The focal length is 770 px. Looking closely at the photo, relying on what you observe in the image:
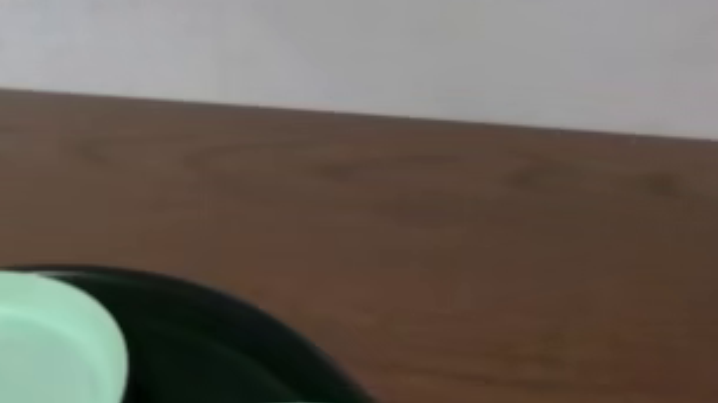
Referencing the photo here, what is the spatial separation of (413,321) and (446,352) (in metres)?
0.03

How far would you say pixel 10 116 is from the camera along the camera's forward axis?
2.079 feet

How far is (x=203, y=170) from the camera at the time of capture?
1.783ft

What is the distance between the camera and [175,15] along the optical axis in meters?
0.61

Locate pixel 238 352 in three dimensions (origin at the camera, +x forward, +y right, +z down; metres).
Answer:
(0.362, -0.058, 0.072)

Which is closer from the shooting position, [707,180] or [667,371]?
[667,371]

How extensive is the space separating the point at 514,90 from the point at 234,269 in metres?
0.27

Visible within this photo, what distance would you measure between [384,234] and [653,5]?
10.10 inches

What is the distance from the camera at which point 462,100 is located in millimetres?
602

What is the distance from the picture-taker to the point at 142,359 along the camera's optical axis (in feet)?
1.18

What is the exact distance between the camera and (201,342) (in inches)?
14.44

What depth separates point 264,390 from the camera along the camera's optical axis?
343 millimetres

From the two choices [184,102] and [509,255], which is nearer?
[509,255]

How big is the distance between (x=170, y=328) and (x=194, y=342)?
0.052 feet

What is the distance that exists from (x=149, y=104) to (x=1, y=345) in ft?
1.08

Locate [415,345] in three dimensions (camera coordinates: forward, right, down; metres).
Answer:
(0.379, 0.027, 0.071)

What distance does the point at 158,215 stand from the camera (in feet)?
1.61

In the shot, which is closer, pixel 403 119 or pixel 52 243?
pixel 52 243

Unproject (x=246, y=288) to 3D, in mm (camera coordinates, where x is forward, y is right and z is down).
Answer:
(420, -63, 48)

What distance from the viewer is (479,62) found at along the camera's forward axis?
0.59 meters

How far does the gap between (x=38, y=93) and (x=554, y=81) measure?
44.6 centimetres
